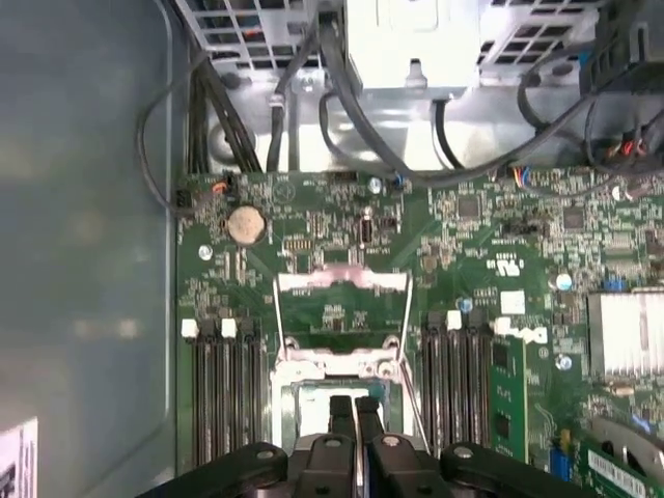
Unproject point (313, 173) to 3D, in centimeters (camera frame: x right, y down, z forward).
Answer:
(-0.9, -4.5, 23.0)

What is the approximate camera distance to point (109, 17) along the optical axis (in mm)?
165

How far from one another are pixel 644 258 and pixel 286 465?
22.5 cm

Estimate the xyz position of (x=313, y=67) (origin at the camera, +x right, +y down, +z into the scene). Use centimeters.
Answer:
(-0.9, -10.8, 23.8)

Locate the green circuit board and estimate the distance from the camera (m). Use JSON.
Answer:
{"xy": [311, 223], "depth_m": 0.229}

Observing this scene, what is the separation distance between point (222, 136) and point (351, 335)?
14.0 cm

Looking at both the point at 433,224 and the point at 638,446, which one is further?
the point at 433,224

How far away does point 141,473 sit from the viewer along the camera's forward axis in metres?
0.189

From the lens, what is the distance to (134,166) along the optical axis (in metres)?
0.187

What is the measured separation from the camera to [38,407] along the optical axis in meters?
0.124

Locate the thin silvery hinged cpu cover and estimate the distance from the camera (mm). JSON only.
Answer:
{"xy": [342, 278], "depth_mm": 223}

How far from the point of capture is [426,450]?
0.109 meters

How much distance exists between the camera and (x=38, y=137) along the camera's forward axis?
12.0 cm

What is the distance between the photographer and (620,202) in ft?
0.743

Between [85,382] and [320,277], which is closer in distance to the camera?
[85,382]

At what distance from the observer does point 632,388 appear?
21.8 centimetres

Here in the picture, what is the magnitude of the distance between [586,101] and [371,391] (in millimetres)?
187

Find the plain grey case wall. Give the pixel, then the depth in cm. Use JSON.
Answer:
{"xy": [82, 258], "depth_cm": 14.5}

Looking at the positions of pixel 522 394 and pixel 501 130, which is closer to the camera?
pixel 522 394

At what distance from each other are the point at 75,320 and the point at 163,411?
94 mm
